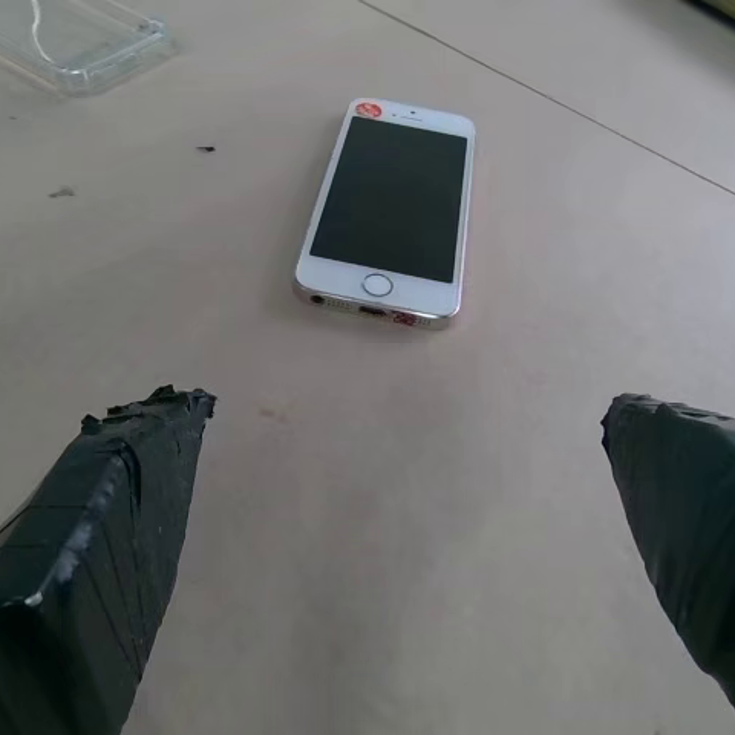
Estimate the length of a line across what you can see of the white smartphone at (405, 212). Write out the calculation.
Real size ≈ 5.4 cm
Endpoints: (319, 193), (466, 226)
Apparent size = √((466 − 319)² + (226 − 193)²) = 151 px
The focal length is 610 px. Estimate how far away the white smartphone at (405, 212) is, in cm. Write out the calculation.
Distance from the camera = focal length × real size / apparent size = 610 × 5.4 / 151 = 21.8 cm
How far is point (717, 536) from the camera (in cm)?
7.0
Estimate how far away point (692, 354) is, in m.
0.194
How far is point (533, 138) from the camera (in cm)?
25.7
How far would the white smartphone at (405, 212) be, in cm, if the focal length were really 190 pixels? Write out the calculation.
Distance from the camera = focal length × real size / apparent size = 190 × 5.4 / 151 = 6.8 cm
